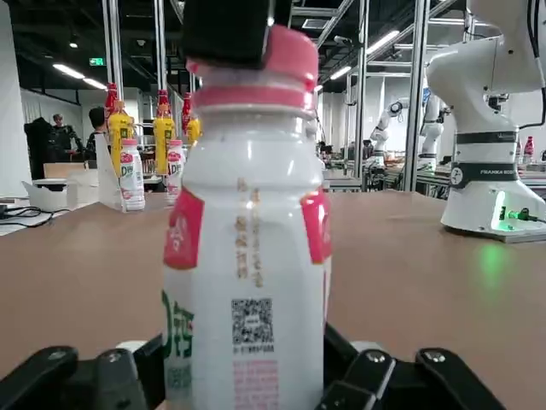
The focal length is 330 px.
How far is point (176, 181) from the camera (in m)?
1.011
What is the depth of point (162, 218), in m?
0.836
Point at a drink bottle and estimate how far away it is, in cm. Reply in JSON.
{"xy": [252, 282], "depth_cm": 9.5}
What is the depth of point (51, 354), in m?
0.096
